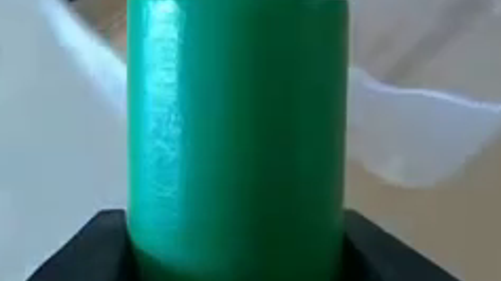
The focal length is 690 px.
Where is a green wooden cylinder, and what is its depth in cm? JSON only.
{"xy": [237, 58], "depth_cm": 8.0}
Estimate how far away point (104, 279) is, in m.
0.080
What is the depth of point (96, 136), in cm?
29.3
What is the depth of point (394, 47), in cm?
31.9
